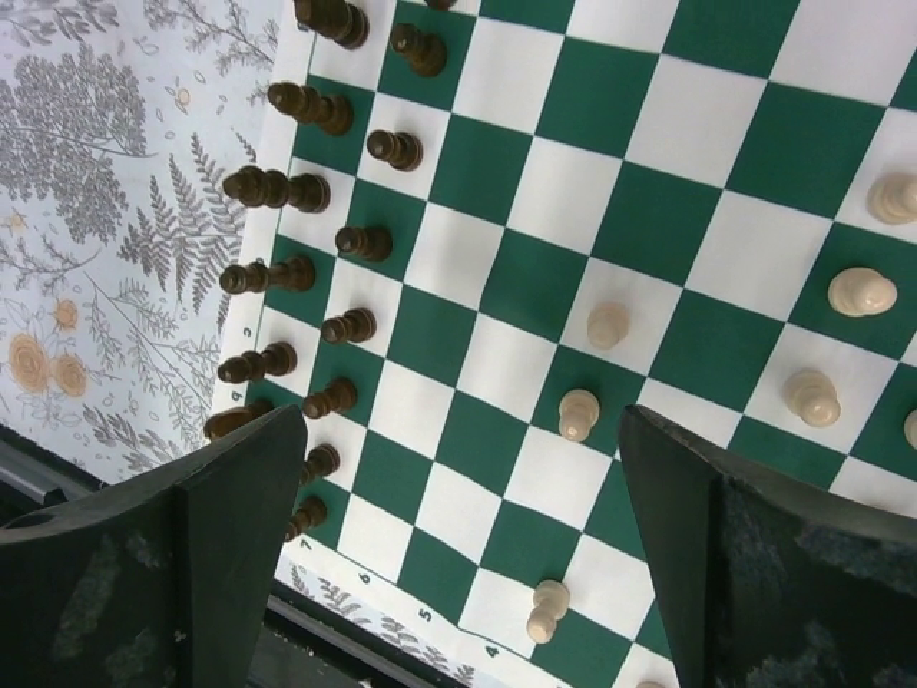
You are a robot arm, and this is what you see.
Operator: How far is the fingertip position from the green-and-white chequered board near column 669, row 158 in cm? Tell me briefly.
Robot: Around 13.0 cm to the green-and-white chequered board.
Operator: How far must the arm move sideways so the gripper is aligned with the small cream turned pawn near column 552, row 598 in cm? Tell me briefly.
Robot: It's 4.0 cm right.
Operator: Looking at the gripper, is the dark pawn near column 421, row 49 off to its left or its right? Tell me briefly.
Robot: The answer is left.
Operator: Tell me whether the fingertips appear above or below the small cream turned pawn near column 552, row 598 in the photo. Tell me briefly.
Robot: The fingertips appear above the small cream turned pawn near column 552, row 598 in the photo.
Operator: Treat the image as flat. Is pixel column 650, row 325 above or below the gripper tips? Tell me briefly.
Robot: Pixel column 650, row 325 appears above the gripper tips in the image.
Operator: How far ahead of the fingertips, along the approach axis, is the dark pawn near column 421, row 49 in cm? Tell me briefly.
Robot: 14.4 cm more.
